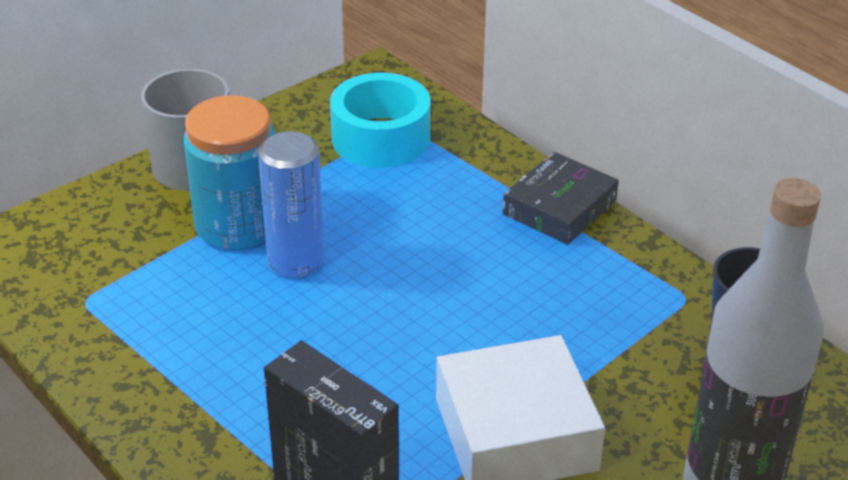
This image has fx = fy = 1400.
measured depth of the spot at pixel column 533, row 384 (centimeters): 112
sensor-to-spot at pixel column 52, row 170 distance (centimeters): 150
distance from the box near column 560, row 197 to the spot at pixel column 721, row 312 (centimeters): 39
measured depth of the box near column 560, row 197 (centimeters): 135
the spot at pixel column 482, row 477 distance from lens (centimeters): 109
